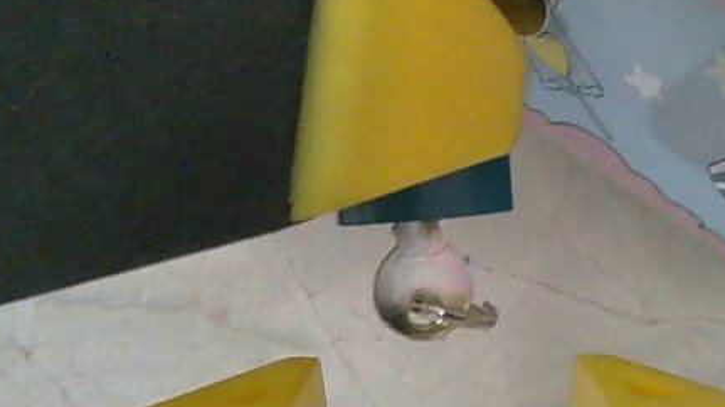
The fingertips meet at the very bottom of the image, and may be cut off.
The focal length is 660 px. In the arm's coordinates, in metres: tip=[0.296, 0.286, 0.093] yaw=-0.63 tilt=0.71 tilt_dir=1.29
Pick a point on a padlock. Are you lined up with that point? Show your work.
Padlock: pixel (423, 274)
Spot straight below the gripper: (535, 336)
Offset right in the picture ≈ -0.002 m
Offset up in the picture ≈ 0.016 m
Picture right, in the arm's axes = (cos(yaw), sin(yaw)) = (cos(-0.63), sin(-0.63)) = (0.808, -0.589)
Picture up, in the arm's axes = (-sin(yaw), cos(yaw)) = (0.589, 0.808)
Move = offset right × picture right + offset up × picture up = -0.002 × (0.808, -0.589) + 0.016 × (0.589, 0.808) = (0.008, 0.014) m
New position = tip + move = (0.296, 0.286) + (0.008, 0.014) = (0.304, 0.300) m
Distance to move = √(0.008² + 0.014²) = 0.016 m
Lined up (within 0.02 m)? 0.016 < 0.02, so yes
